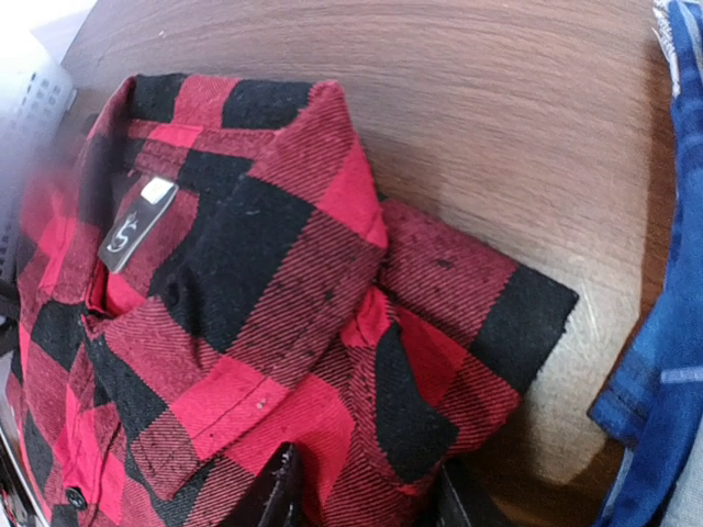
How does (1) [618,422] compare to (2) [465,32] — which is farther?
(2) [465,32]

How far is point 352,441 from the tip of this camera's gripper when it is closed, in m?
0.015

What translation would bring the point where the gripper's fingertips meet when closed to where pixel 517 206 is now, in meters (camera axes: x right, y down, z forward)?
(0.043, -0.070, 0.004)

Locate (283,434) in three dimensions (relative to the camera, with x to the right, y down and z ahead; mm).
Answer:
(-19, 45, 88)

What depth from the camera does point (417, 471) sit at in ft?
0.237

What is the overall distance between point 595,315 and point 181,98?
16.0 cm

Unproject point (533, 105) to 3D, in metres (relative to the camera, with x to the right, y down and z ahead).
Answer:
(0.054, -0.047, 0.098)

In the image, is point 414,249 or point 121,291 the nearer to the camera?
point 414,249

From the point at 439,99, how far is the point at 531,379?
0.286ft

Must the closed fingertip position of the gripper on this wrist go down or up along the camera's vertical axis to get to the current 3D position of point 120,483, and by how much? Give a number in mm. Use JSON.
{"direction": "down", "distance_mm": 31}

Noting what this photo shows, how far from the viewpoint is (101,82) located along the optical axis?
226 millimetres

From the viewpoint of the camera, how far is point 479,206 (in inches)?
3.96

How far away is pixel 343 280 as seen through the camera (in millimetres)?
84

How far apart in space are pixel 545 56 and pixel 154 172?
0.466 feet

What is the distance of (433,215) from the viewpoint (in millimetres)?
106

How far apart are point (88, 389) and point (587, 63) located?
0.222m

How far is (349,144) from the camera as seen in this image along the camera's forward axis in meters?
0.085

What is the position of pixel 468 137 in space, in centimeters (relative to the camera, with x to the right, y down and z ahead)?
(3.4, -3.7, 10.5)

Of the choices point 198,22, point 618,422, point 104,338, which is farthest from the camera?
point 198,22

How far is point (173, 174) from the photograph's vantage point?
0.117 meters

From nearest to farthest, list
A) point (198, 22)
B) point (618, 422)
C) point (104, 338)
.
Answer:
point (618, 422) → point (104, 338) → point (198, 22)

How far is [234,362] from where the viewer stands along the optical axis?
82 millimetres

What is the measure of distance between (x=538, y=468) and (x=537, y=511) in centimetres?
1.4

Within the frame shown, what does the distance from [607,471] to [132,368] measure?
0.137m

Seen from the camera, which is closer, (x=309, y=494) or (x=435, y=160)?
(x=309, y=494)

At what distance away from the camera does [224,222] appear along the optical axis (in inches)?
3.20

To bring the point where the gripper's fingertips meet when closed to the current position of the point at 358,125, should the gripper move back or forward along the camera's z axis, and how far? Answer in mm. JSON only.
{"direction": "forward", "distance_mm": 28}
